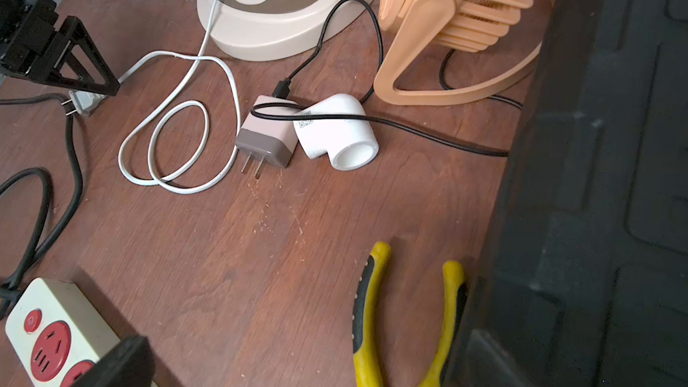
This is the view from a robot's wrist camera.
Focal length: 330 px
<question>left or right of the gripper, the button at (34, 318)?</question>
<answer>left</answer>
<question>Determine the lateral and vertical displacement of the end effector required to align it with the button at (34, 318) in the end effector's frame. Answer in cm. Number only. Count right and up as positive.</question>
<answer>-21.6, -12.8</answer>
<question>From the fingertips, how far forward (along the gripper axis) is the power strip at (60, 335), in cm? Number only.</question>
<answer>10.1</answer>
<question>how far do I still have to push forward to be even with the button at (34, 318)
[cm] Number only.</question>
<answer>11.7</answer>
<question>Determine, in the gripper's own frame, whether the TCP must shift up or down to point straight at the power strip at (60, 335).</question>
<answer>down</answer>
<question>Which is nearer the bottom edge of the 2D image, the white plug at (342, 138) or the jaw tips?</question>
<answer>the jaw tips</answer>
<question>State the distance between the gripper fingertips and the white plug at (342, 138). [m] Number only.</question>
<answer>0.137</answer>
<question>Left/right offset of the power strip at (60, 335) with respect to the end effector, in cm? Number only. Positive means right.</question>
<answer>-18.3</answer>
